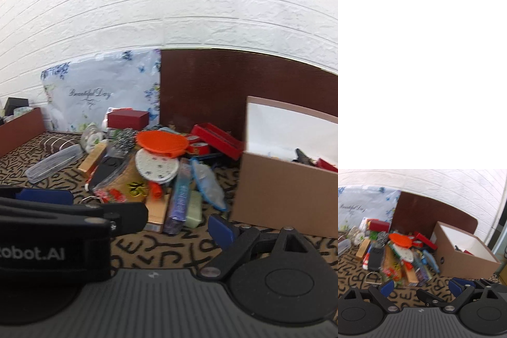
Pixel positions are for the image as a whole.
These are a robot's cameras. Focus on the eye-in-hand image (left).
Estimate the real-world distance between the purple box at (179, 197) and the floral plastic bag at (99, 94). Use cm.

43.2

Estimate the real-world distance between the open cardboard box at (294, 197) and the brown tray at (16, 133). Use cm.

79.5

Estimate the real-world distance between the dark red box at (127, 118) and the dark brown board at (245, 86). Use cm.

27.8

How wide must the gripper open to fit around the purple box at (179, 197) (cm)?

2.6

